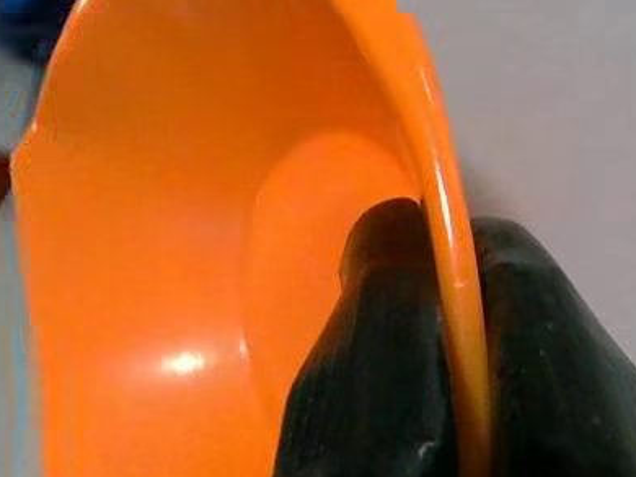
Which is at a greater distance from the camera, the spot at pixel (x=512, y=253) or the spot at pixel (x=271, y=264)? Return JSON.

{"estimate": "spot at pixel (x=271, y=264)"}

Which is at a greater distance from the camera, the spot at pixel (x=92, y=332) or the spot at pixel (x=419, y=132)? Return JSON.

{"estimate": "spot at pixel (x=92, y=332)"}

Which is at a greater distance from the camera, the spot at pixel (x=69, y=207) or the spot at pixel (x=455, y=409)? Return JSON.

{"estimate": "spot at pixel (x=69, y=207)"}

